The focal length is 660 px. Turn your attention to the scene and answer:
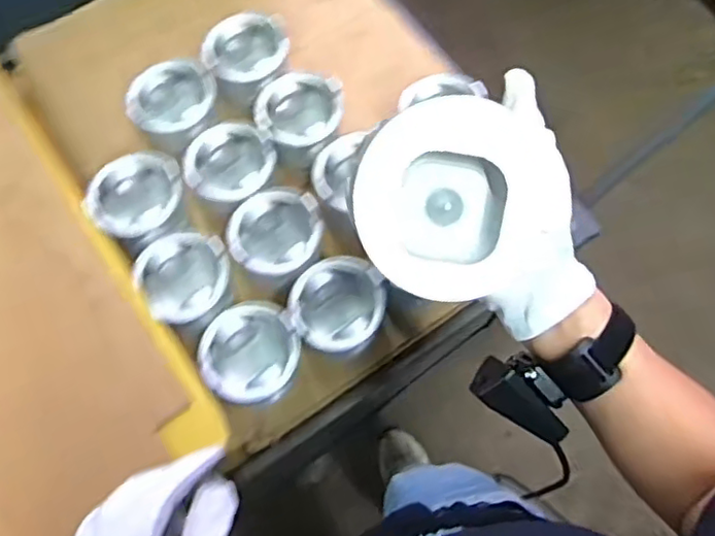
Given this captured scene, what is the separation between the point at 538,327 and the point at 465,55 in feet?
5.32

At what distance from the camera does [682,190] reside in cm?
153.8

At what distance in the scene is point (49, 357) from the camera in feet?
2.25

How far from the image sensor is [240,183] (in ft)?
2.61

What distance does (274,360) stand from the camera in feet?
2.46

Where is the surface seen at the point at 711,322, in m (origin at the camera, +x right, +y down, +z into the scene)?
(0.794, 0.121, 1.471)

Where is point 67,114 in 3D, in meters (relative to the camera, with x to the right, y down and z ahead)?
(-0.406, -0.214, 0.917)

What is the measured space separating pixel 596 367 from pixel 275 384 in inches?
14.97

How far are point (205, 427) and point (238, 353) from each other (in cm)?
10.8

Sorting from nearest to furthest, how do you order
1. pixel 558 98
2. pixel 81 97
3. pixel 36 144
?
pixel 36 144, pixel 81 97, pixel 558 98

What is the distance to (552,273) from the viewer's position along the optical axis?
40.8 centimetres

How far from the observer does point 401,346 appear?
31.38 inches

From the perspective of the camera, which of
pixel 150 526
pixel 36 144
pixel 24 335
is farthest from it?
pixel 36 144

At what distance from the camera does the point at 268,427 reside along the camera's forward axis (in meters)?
0.74

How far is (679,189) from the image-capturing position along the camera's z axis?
1.54m

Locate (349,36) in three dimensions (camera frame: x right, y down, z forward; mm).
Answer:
(-12, -357, 1010)

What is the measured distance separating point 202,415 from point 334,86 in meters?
0.41

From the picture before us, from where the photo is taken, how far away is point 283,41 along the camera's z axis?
822mm

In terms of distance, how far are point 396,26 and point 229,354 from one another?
1.846ft

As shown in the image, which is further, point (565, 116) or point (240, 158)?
point (565, 116)

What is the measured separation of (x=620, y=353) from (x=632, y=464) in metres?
0.08

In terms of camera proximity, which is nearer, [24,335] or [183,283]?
[24,335]
